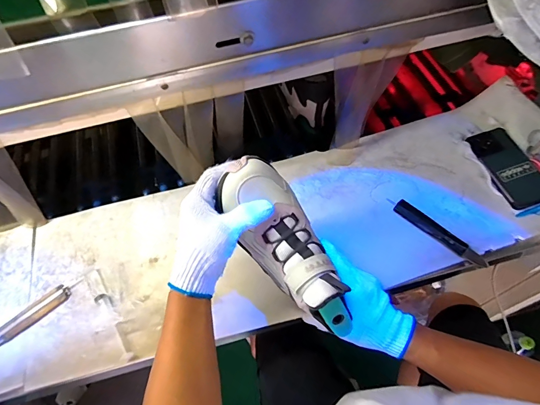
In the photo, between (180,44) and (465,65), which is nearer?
(180,44)

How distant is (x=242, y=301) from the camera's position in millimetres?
570

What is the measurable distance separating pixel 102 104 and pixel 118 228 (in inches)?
9.36

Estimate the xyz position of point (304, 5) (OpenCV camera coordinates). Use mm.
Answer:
(46, -264, 476)

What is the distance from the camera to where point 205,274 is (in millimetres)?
411

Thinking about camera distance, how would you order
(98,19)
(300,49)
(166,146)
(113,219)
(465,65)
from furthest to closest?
1. (465,65)
2. (113,219)
3. (166,146)
4. (300,49)
5. (98,19)

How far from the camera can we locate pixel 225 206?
45.1 centimetres

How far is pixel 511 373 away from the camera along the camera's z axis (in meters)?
0.442

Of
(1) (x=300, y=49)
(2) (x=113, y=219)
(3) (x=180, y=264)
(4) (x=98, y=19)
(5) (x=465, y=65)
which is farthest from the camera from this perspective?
(5) (x=465, y=65)

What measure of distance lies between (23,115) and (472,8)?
2.207 feet

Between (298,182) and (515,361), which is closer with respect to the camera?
(515,361)

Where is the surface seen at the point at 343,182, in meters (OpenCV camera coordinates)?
(0.139, -0.039, 0.677)

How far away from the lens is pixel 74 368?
0.527 m

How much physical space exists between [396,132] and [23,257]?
75.2 centimetres

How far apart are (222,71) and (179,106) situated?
0.086m

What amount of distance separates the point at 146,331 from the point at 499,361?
0.496m

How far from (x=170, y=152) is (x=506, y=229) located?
59.2 cm

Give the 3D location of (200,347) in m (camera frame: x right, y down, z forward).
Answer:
(-0.079, 0.166, 0.402)

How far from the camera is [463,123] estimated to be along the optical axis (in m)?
0.724

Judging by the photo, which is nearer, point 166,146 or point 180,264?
point 180,264

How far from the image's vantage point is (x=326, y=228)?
0.642m

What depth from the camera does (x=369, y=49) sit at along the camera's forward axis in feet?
1.810

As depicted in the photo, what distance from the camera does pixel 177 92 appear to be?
52.0 cm
